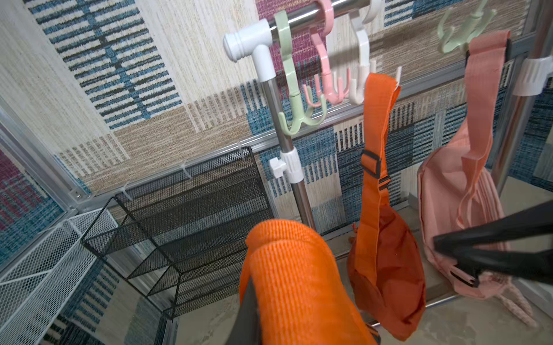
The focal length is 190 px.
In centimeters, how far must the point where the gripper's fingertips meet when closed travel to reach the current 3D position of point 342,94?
23.7

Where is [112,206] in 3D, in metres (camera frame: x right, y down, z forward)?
(-0.323, 0.077, 0.404)

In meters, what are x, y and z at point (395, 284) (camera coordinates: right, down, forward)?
(0.243, 0.207, 0.364)

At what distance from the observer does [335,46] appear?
42.5cm

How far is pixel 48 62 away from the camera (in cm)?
32.2

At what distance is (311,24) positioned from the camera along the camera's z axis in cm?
21.5

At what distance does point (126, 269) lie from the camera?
0.484m

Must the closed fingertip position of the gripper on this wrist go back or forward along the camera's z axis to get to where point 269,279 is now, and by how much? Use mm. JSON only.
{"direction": "back", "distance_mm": 32}

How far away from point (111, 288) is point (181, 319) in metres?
0.208

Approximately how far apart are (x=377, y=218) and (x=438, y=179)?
0.906 ft

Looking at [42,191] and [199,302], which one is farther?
[199,302]

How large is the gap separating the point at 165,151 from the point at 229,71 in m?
0.216

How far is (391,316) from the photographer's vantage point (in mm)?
294

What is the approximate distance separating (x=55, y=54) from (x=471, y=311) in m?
0.894

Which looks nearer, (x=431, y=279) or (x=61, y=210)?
(x=61, y=210)

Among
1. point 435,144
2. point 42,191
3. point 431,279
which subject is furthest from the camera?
point 435,144

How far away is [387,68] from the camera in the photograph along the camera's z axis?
0.479 meters

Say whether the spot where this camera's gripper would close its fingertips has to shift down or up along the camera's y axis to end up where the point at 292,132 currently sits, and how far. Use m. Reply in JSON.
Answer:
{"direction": "up", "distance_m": 0.095}

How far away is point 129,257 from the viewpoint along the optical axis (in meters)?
0.493

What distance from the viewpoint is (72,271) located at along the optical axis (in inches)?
12.84

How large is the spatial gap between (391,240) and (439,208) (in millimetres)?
122

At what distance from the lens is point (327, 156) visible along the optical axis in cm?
55.9

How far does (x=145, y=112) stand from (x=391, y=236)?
0.604 metres

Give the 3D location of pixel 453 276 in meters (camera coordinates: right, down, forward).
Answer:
(0.384, 0.211, 0.398)

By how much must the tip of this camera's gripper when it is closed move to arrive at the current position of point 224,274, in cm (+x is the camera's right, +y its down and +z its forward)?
(-13.1, 25.5, 49.4)

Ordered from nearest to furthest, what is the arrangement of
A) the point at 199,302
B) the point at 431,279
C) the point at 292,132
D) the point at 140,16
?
the point at 292,132 < the point at 140,16 < the point at 431,279 < the point at 199,302

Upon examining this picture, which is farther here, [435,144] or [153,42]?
[435,144]
